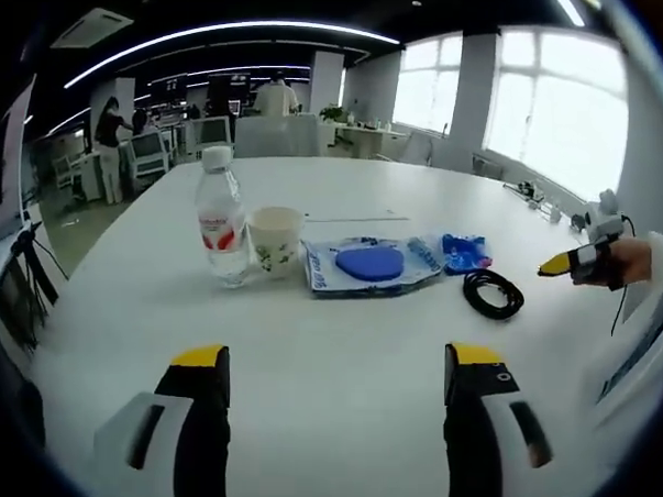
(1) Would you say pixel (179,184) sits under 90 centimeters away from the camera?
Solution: yes
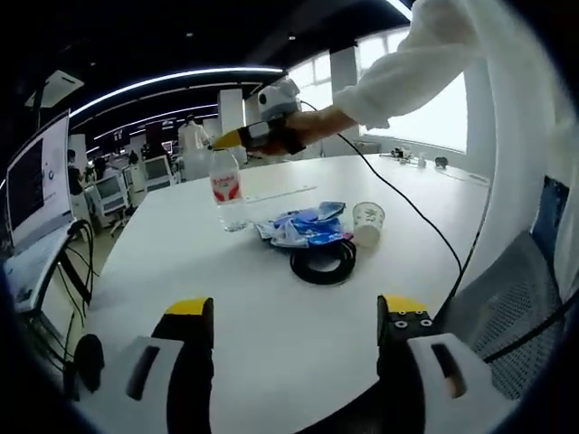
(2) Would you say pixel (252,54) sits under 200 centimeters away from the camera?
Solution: no
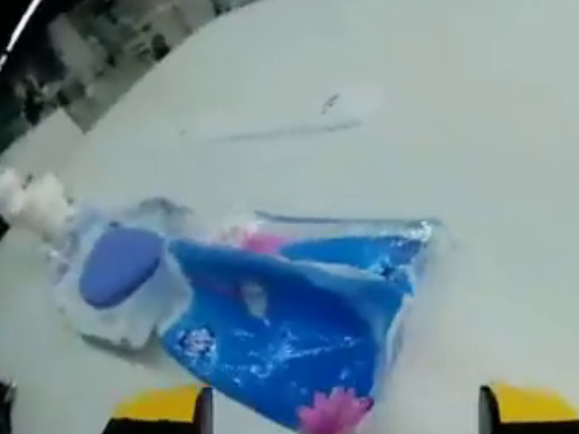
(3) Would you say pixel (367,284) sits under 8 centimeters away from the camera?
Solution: no
